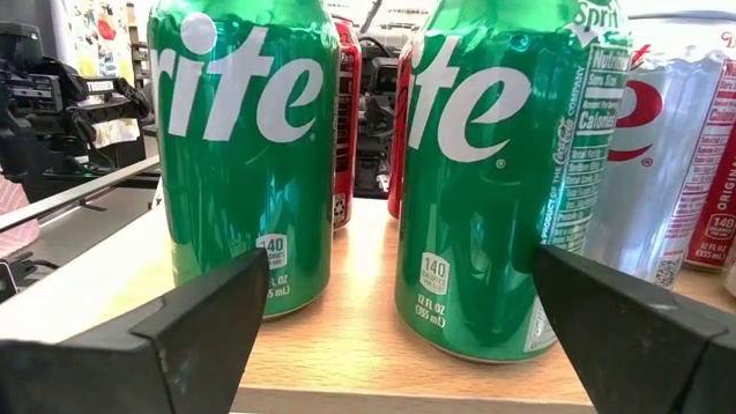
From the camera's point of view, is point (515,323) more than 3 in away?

Yes

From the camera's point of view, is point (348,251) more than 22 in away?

No

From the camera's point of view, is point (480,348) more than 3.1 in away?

Yes

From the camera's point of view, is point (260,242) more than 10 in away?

No

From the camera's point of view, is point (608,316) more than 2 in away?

Yes

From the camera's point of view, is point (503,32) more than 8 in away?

No

